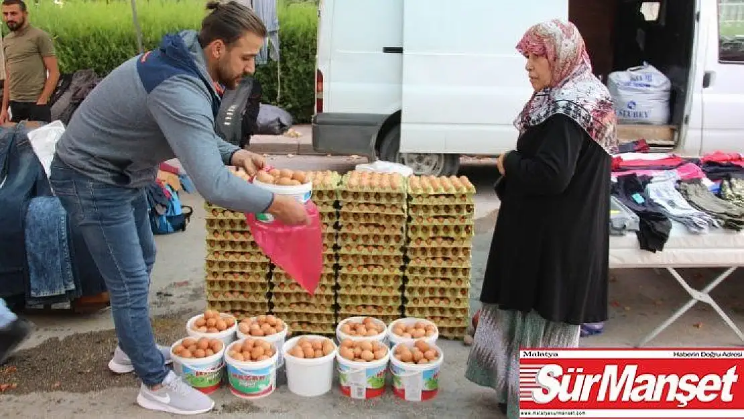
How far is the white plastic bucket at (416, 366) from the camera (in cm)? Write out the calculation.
Opposite edges: (416, 339), (416, 401)
Actual size ≈ 31.7 cm
Size in pixels = 401 − 339 = 62 px
Focal length ≈ 700 px
Depth = focal length × actual size / size in pixels = 700 × 31.7 / 62 = 357.9 cm
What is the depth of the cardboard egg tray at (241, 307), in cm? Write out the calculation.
Opposite edges: (207, 307), (268, 309)
Actual size ≈ 37.7 cm
Size in pixels = √((268 − 207)² + (309 − 307)²) = 61 px
Depth = focal length × actual size / size in pixels = 700 × 37.7 / 61 = 432.6 cm
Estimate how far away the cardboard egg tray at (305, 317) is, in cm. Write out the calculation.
Opposite edges: (279, 316), (334, 317)
Actual size ≈ 34.2 cm
Size in pixels = √((334 − 279)² + (317 − 316)²) = 55 px
Depth = focal length × actual size / size in pixels = 700 × 34.2 / 55 = 435.3 cm
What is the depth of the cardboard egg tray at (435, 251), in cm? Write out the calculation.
Opposite edges: (406, 252), (471, 251)
Actual size ≈ 38.8 cm
Size in pixels = √((471 − 406)² + (252 − 251)²) = 65 px
Depth = focal length × actual size / size in pixels = 700 × 38.8 / 65 = 417.8 cm
